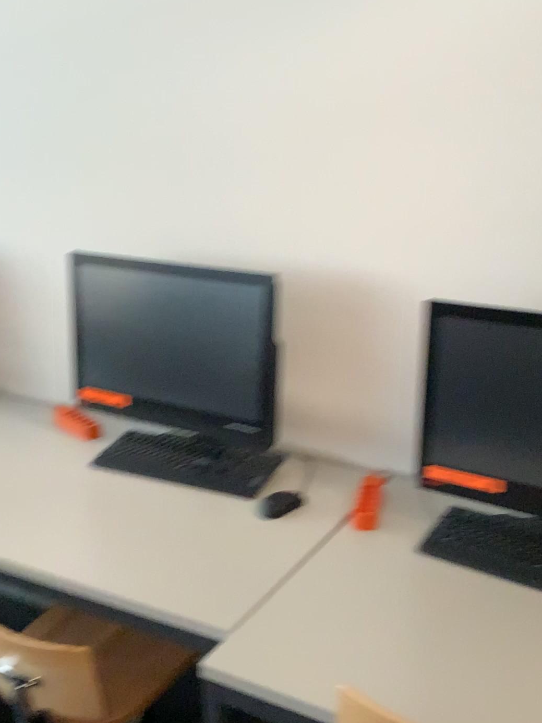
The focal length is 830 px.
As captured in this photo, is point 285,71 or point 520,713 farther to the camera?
point 285,71

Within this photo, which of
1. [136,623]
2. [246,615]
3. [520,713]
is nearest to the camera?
[520,713]

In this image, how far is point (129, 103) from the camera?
6.90 ft

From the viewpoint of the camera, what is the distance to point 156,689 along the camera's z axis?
172cm

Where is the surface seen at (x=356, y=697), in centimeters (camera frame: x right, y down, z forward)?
(12, 46, 113)

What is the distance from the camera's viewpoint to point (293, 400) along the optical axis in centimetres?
204

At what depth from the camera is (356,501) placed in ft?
5.79

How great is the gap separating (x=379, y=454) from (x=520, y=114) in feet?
2.66

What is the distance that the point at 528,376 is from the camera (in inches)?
59.3

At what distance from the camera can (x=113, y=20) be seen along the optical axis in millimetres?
2061

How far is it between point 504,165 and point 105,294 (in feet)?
3.19

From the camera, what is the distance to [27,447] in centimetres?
208

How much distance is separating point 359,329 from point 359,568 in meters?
0.62

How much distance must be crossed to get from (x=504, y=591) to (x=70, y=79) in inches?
64.4

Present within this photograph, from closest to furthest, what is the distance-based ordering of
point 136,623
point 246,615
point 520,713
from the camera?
point 520,713 < point 246,615 < point 136,623

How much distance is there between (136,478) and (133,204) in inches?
28.9

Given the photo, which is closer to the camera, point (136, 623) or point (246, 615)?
point (246, 615)

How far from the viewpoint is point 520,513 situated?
5.37 ft

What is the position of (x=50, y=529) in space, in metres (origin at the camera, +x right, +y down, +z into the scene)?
(-0.44, 0.34, 1.68)

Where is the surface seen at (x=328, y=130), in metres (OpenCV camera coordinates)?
(0.13, -0.50, 1.84)

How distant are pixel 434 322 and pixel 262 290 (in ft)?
1.24

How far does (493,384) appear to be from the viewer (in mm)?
1556
